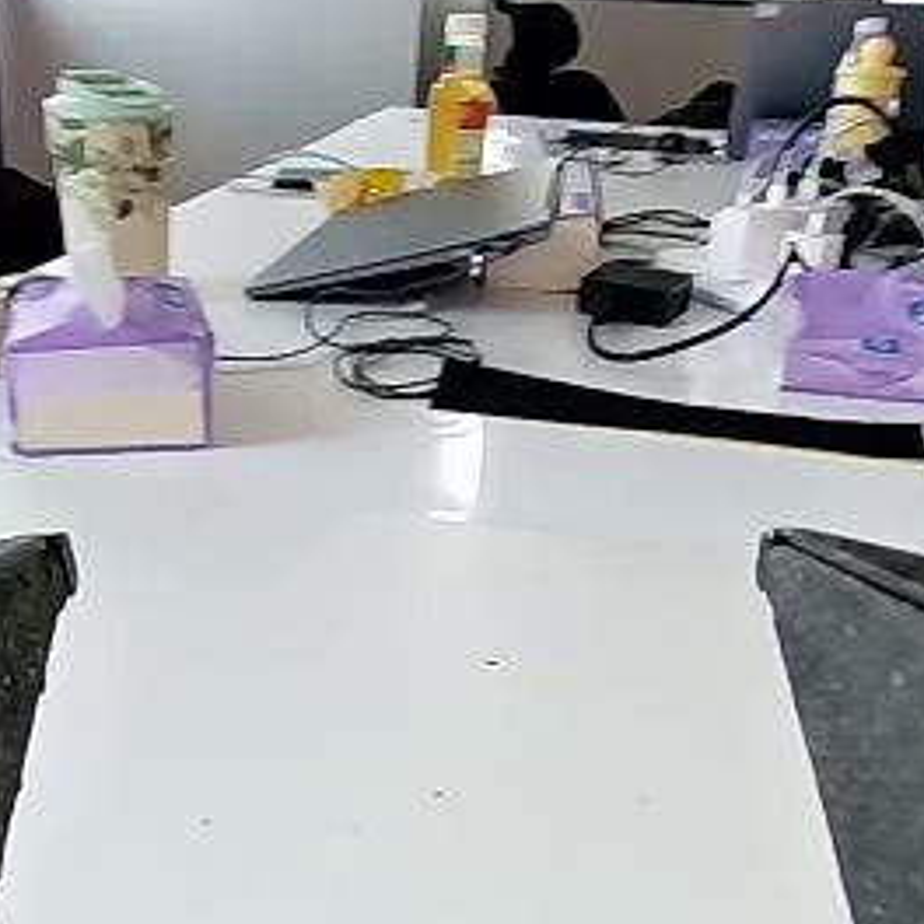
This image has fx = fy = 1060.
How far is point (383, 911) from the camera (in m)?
0.281
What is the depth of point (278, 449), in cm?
55.2
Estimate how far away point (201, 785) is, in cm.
31.9
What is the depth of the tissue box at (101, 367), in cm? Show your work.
True span ≈ 9.9 cm
Edges: (5, 367), (211, 367)
Span in the image = 211 − 5 = 206 px
Depth = focal length × true span ÷ span in the image = 1060 × 9.9 ÷ 206 = 50.9 cm
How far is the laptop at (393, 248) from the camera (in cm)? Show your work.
True span ≈ 24.0 cm
Edges: (246, 290), (552, 204)
Span in the image = √((552 − 246)² + (290 − 204)²) = 318 px
Depth = focal length × true span ÷ span in the image = 1060 × 24.0 ÷ 318 = 80.0 cm
